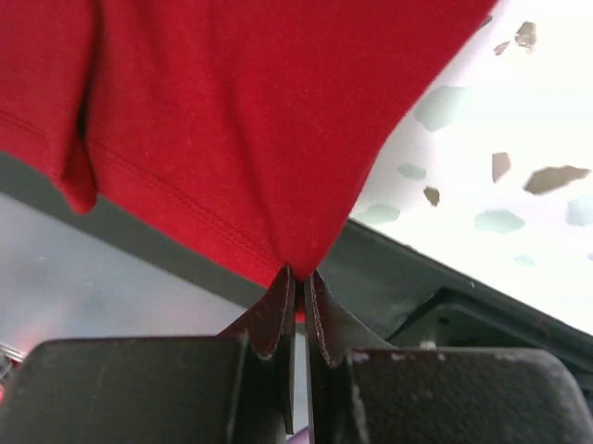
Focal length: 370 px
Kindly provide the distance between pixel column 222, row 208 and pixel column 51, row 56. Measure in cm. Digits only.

9.3

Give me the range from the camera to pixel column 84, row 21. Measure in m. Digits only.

0.136

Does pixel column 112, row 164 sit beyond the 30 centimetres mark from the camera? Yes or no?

no

